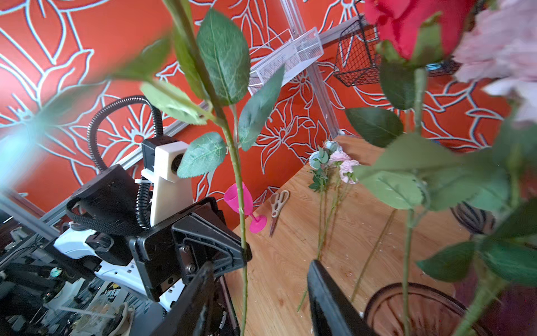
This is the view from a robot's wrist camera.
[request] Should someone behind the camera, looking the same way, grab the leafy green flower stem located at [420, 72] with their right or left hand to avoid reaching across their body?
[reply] right
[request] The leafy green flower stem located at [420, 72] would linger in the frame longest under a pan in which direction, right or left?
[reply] right
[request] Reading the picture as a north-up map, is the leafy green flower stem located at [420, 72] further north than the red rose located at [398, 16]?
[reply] no
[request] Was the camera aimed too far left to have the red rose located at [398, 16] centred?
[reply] yes
